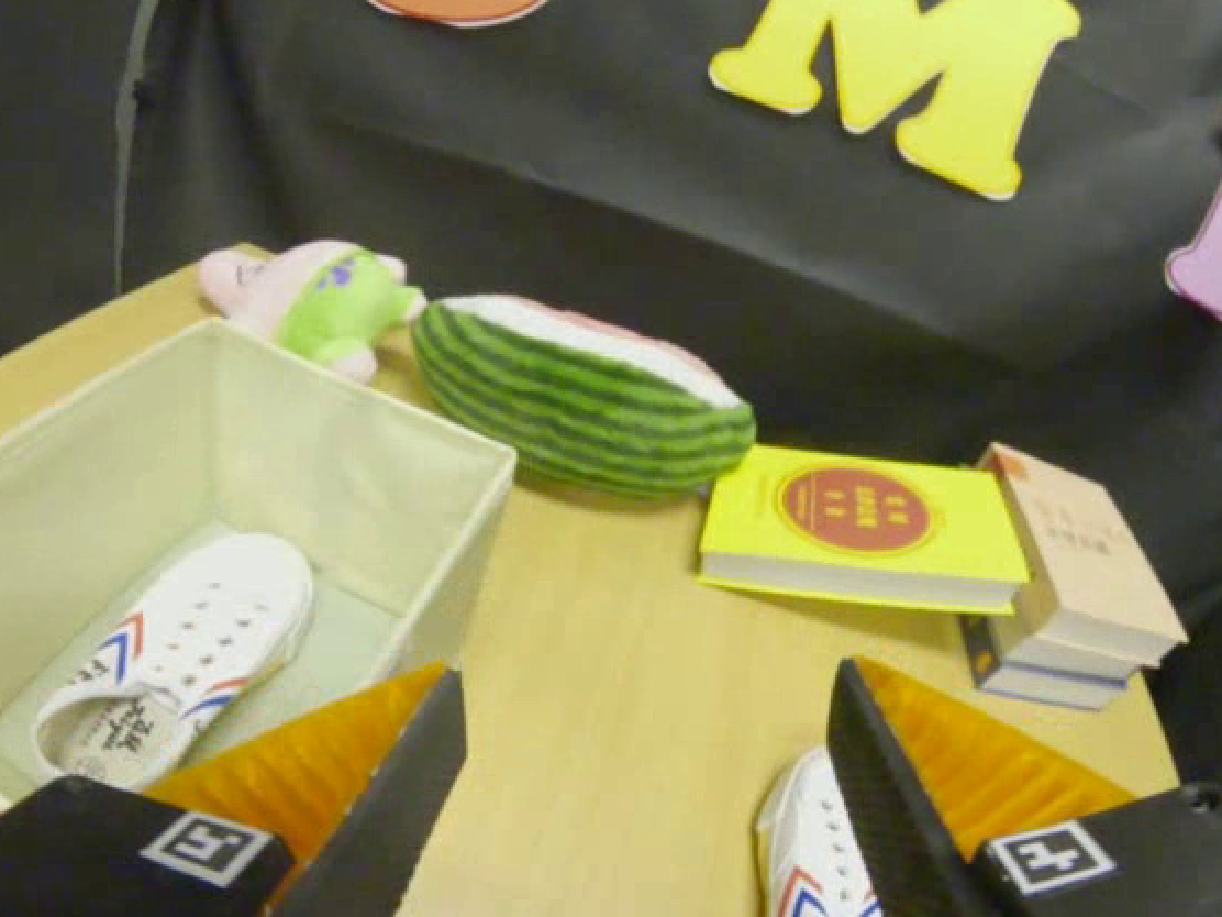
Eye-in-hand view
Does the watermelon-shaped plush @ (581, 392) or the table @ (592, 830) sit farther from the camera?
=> the watermelon-shaped plush
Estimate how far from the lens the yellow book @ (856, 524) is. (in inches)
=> I'd say 21.4in.
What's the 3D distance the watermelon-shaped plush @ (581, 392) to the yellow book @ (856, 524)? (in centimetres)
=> Roughly 24.7cm in a straight line.
